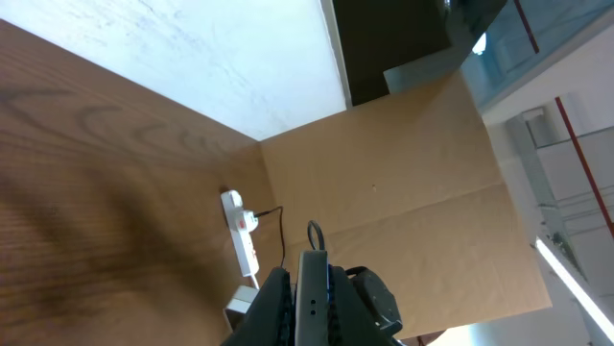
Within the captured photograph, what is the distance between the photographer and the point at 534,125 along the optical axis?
2.847 metres

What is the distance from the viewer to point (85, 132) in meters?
0.418

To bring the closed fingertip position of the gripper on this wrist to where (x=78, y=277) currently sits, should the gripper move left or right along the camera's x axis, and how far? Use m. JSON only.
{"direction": "left", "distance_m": 0.259}

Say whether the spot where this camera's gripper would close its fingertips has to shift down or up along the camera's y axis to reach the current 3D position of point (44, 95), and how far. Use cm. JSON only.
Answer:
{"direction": "up", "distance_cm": 12.8}

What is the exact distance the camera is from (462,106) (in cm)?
103.6

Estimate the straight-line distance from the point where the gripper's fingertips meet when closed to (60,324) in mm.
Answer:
354

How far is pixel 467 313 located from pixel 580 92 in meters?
2.477

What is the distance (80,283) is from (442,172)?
0.993m

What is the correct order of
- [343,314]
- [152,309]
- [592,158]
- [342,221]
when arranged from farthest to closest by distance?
[592,158]
[342,221]
[152,309]
[343,314]

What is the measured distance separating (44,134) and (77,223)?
110 millimetres

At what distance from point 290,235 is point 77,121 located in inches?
32.28

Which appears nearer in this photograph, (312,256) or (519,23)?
(312,256)

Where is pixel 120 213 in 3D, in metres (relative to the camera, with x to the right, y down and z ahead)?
(-0.266, 0.057, 0.434)

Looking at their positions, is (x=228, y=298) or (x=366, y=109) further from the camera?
(x=366, y=109)

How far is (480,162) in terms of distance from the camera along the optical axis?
1011 millimetres

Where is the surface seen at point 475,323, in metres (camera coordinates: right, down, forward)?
(0.524, 0.474, 0.976)

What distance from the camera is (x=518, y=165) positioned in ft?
10.178

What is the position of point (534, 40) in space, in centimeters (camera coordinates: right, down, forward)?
(189.8, -111.5, 259.9)

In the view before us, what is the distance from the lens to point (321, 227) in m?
1.114

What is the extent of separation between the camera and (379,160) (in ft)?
3.570

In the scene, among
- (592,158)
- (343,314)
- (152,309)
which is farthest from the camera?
(592,158)

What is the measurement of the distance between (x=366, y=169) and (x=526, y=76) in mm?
1344

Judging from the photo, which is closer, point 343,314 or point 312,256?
point 343,314

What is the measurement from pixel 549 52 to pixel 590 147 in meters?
1.459

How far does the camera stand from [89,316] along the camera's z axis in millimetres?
344

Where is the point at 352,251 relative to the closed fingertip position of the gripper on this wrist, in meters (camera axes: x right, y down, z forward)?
(0.149, 0.236, 0.986)

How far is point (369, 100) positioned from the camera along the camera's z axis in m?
1.103
